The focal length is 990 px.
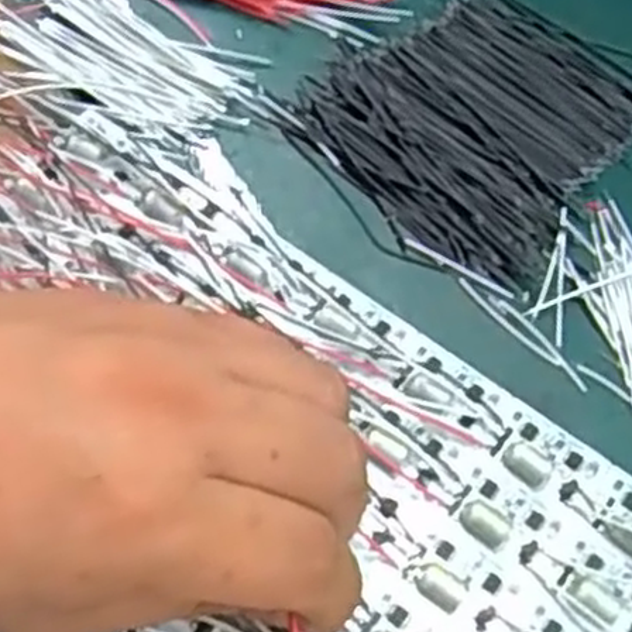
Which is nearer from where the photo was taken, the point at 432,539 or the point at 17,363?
the point at 17,363

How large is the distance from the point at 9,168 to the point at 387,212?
12.5 centimetres

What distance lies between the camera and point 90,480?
0.642ft

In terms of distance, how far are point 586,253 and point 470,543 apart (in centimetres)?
10.7

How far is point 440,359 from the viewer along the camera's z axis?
30.8cm

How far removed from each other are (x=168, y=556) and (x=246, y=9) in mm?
242

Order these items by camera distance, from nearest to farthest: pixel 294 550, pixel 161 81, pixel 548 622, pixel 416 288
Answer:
pixel 294 550 → pixel 548 622 → pixel 416 288 → pixel 161 81

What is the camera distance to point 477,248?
0.324m

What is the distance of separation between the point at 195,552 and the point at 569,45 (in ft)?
0.837

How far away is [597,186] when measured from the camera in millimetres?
338

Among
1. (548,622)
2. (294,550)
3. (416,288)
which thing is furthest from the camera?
(416,288)

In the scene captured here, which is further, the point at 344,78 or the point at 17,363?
the point at 344,78

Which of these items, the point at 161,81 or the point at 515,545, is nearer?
the point at 515,545

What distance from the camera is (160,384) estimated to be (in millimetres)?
209

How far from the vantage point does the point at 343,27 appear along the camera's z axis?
37.0cm

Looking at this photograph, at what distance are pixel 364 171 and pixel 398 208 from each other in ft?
0.060

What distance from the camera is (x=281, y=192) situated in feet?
1.114

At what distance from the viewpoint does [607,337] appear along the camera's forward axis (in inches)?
12.30

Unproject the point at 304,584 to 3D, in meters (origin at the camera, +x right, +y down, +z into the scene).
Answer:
(-0.002, 0.057, 0.214)

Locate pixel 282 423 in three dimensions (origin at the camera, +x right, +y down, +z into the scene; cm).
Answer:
(-0.7, 2.4, 21.8)

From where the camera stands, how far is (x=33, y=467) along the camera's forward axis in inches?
7.76

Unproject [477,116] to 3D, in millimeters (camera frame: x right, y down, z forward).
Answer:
(57, -71, 349)

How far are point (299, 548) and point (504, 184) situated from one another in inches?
6.57
